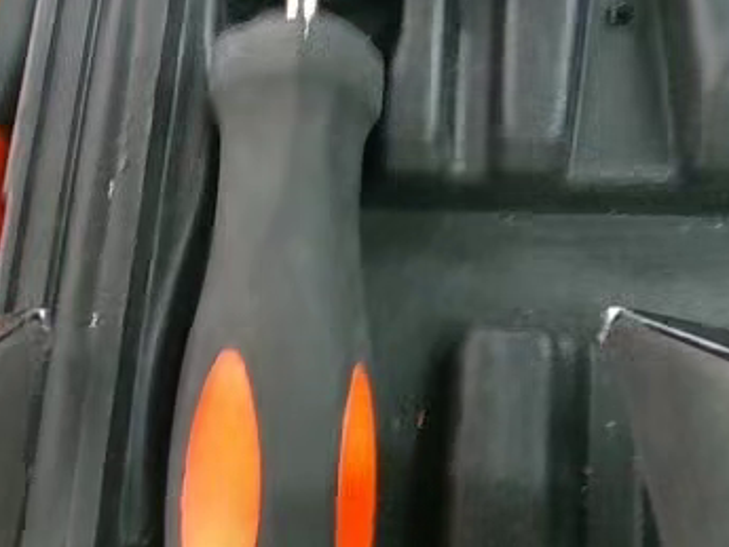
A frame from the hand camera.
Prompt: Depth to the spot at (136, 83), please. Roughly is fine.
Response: I'd estimate 11 cm.

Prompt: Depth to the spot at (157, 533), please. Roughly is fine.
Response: I'd estimate 10 cm.

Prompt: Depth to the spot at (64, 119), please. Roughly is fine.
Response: I'd estimate 11 cm.

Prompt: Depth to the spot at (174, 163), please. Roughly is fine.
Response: I'd estimate 11 cm.

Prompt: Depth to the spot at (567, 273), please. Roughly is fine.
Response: I'd estimate 12 cm.

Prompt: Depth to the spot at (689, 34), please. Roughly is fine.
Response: I'd estimate 11 cm.

